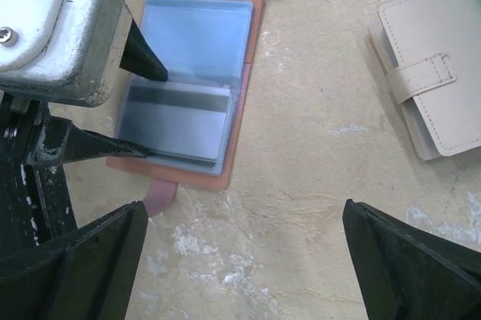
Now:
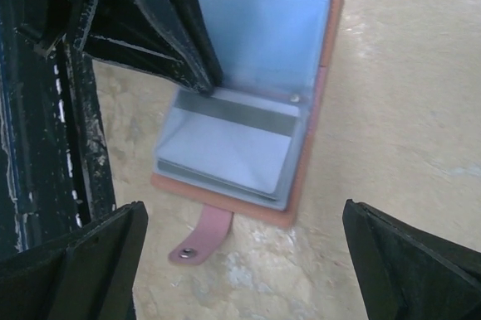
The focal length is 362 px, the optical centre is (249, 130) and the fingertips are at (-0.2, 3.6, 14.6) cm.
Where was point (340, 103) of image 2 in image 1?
[254, 91]
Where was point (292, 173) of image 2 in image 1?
[226, 144]
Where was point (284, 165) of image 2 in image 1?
[221, 135]
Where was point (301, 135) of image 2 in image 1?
[232, 112]
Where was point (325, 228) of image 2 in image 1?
[253, 189]
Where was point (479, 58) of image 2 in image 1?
[347, 48]
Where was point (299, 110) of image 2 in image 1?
[230, 91]
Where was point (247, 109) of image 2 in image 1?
[189, 94]
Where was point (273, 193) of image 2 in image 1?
[213, 157]
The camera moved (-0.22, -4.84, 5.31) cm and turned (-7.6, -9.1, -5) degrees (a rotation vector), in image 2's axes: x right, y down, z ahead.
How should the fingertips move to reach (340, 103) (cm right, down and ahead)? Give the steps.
Match in image 1: (254, 91)
Lens distortion: small
Corrected for the turn = (254, 91) rotated by (7.6, 9.1, 5) degrees = (319, 44)
Parallax in y = 44 − 103 = -59 px
Pixels from centre = 44 − 130 = -86 px
Depth = (focal length × move down − pixels from centre × move ahead) / parallax = (362 × (-4.84) − (-86) × 5.31) / (-59) = (-1752.08 − (-456.66)) / (-59) = -1295.42 / (-59) = 22.0 cm
Right of the camera = (x − centre x) × depth / focal length = (340 − 249) × 22.0 / 362 = 5.5 cm
Down from the camera = (y − centre y) × depth / focal length = (103 − 130) × 22.0 / 362 = -1.6 cm
Offset = (right, down, depth) − fingertips = (5.5, -1.6, 22.0) − (-0.2, 3.6, 14.6) = (5.7, -5.2, 7.4) cm
Would the fingertips close on that exact spot? no
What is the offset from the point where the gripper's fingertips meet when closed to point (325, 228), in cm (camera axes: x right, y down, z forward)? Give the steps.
Match in image 1: (253, 189)
Lens distortion: small
Corrected for the turn = (253, 189) rotated by (7.6, 9.1, 5) degrees = (308, 144)
Parallax in y = 144 − 228 = -84 px
Pixels from centre = 144 − 130 = 14 px
Depth = (focal length × move down − pixels from centre × move ahead) / parallax = (362 × (-4.84) − 14 × 5.31) / (-84) = (-1752.08 − 74.34) / (-84) = -1826.42 / (-84) = 21.7 cm
Right of the camera = (x − centre x) × depth / focal length = (325 − 249) × 21.7 / 362 = 4.6 cm
Down from the camera = (y − centre y) × depth / focal length = (228 − 130) × 21.7 / 362 = 5.9 cm
Offset = (right, down, depth) − fingertips = (4.6, 5.9, 21.7) − (-0.2, 3.6, 14.6) = (4.8, 2.3, 7.1) cm
Would the fingertips close on that exact spot? no
